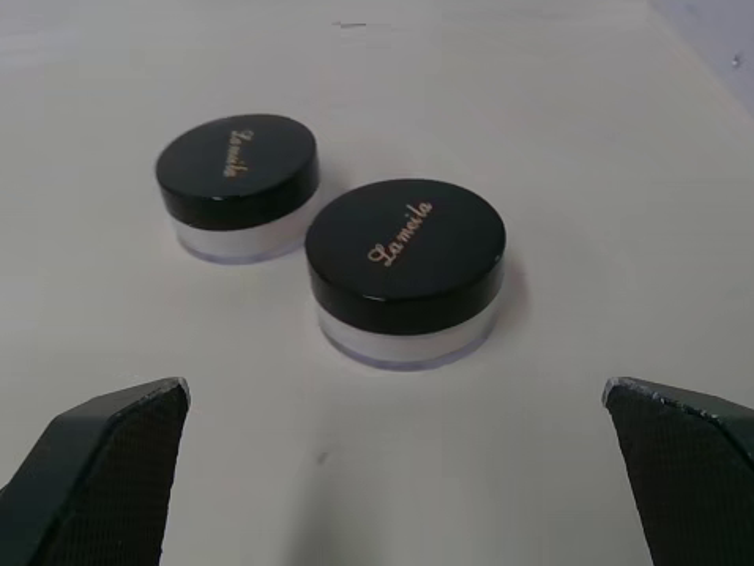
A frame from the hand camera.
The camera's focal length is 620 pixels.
> Tell me if the round black-lidded compact at pixel (x=240, y=177) would slide into a 0.03 metres opening without touching the sides. Answer yes or no.
No
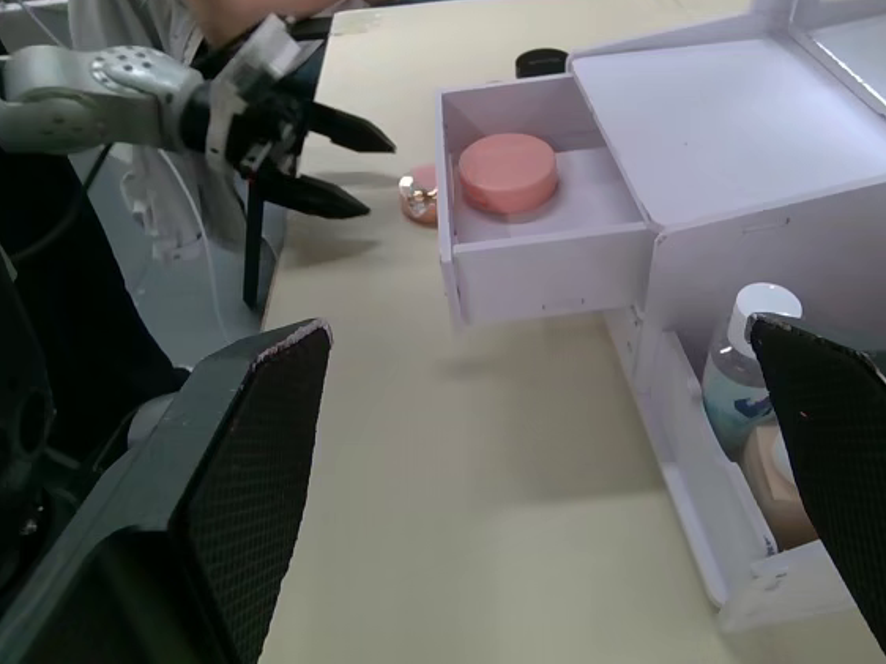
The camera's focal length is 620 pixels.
> Tell me if the round pink makeup sponge at pixel (x=508, y=175) would slide into a 0.1 metres opening without touching the sides. Answer yes or no.
Yes
